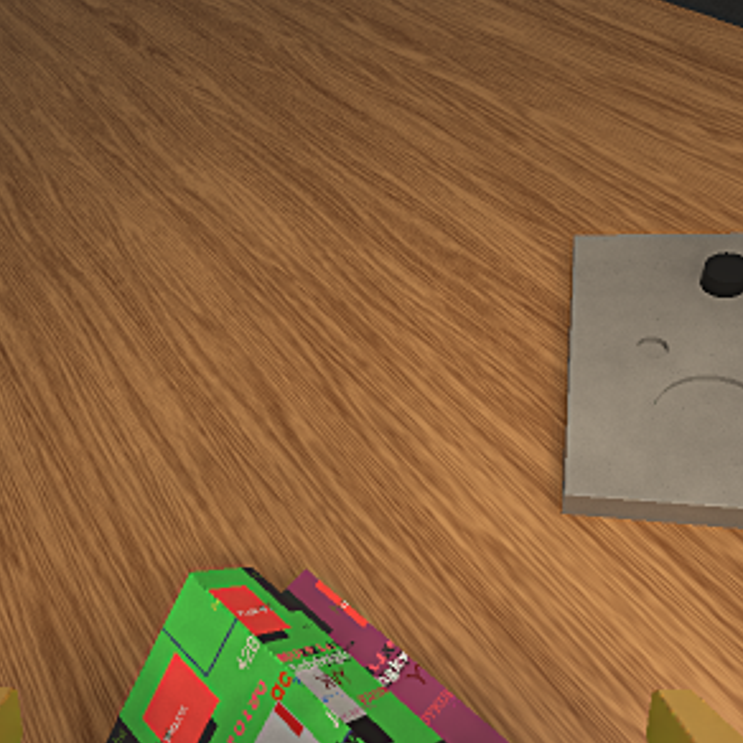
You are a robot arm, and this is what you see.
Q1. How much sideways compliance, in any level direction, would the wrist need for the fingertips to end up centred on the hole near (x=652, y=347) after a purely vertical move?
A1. 9.1 inches.

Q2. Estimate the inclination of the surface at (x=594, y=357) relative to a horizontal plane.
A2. 0 deg.

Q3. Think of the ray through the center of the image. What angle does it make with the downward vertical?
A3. 42 deg.

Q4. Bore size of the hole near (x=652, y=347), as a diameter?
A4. 0.5 inches.

